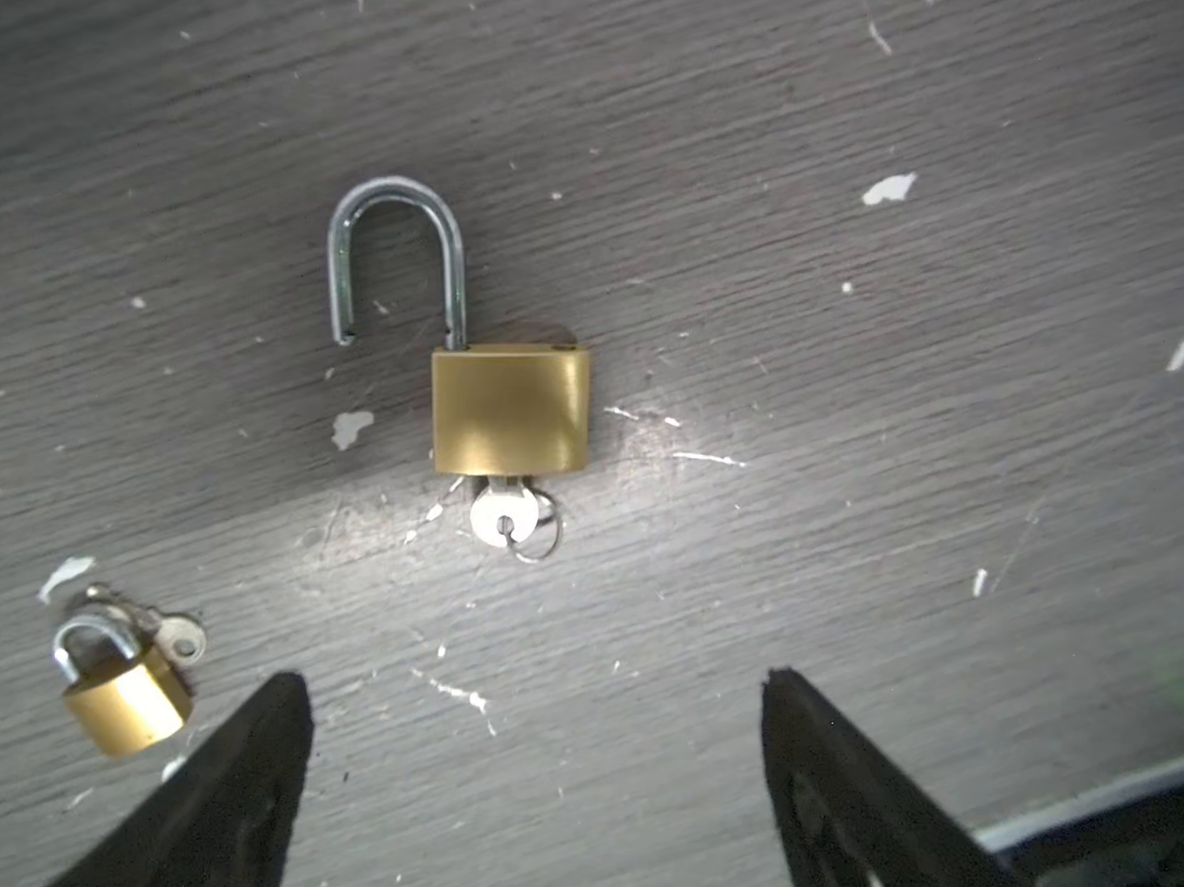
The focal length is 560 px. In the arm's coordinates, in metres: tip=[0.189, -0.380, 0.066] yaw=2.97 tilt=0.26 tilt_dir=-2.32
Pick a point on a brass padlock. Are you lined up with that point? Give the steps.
Brass padlock: at (127, 700)
Going straight down, the gripper lands at: (494, 550)
Offset right in the image ≈ -0.089 m
Offset up in the image ≈ -0.028 m
Image right, in the arm's axes = (cos(yaw), sin(yaw)) = (cos(2.97), sin(2.97)) = (-0.985, 0.171)
Image up, in the arm's axes = (-sin(yaw), cos(yaw)) = (-0.171, -0.985)
Move = offset right * image right + offset up * image up = -0.089 * (-0.985, 0.171) + (-0.028) * (-0.171, -0.985) = (0.092, 0.012) m
Target = tip + move = (0.189, -0.380) + (0.092, 0.012) = (0.281, -0.368) m
Length of the move = sqrt(0.092^2 + 0.012^2) = 0.093 m
Lined up (within 0.02 m)? 0.093 >= 0.02, so no
